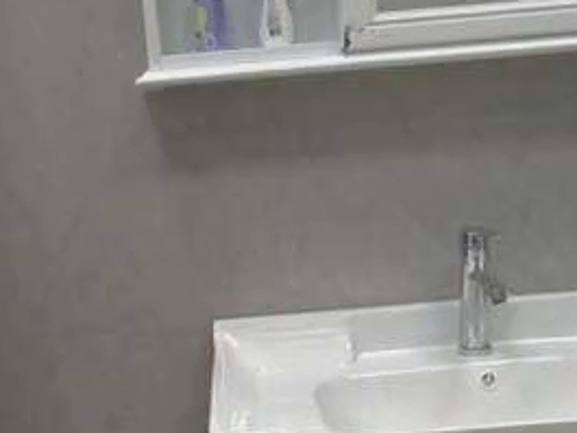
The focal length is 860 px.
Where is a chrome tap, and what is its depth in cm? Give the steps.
Pixel: (482, 290)
Edges: (480, 354), (485, 230)
Apparent size = √((485 - 480)² + (354 - 230)²) = 124 px
True size ≈ 18.9 cm
Depth = focal length · true size / apparent size = 860 · 18.9 / 124 = 131.1 cm
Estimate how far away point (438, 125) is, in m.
1.31
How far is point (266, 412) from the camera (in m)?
1.13
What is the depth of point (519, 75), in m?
1.30
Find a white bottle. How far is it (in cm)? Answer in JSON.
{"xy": [275, 18], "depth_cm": 122.1}
